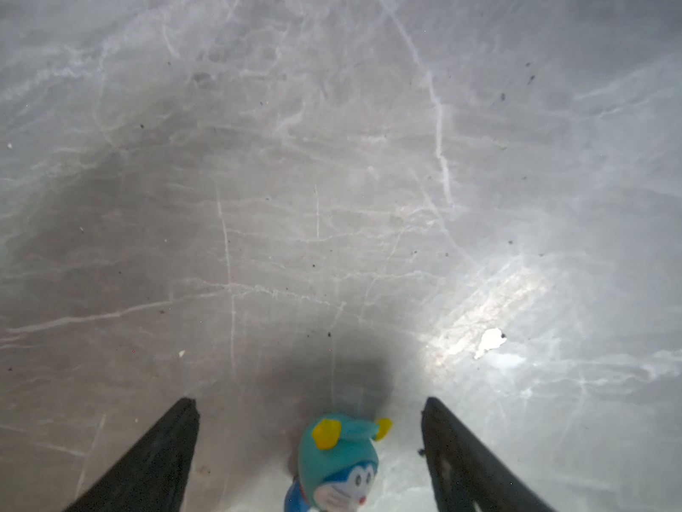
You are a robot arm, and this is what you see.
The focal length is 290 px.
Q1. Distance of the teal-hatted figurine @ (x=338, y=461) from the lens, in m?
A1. Roughly 0.094 m

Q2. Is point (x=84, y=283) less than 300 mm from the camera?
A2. Yes

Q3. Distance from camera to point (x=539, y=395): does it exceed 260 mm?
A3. No

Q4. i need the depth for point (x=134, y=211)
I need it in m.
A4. Roughly 0.118 m

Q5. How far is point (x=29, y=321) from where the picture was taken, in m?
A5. Roughly 0.119 m

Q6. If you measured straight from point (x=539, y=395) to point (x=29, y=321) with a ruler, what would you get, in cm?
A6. Roughly 22.3 cm

